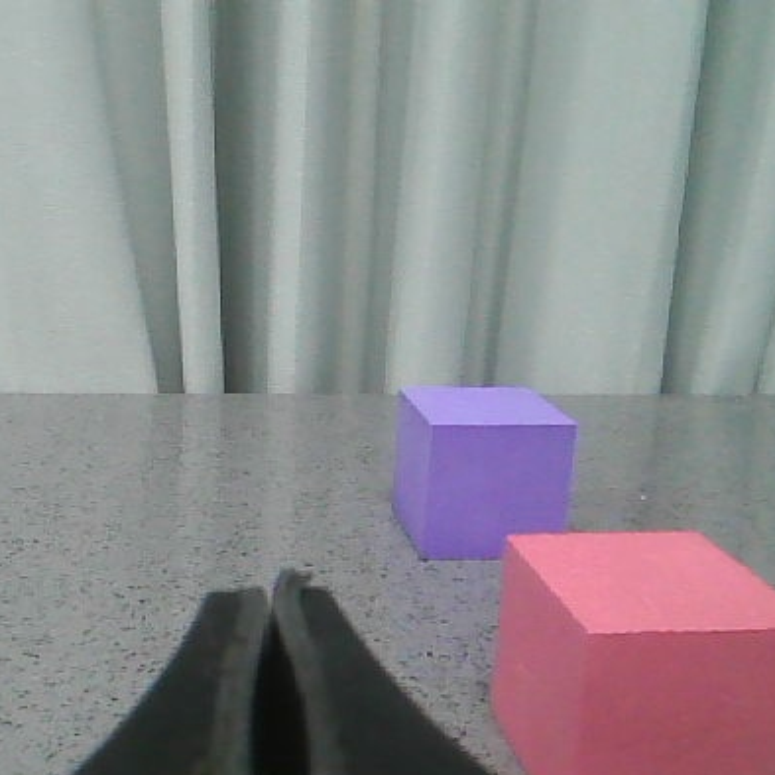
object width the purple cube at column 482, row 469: 81 millimetres.
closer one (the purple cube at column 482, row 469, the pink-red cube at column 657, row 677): The pink-red cube.
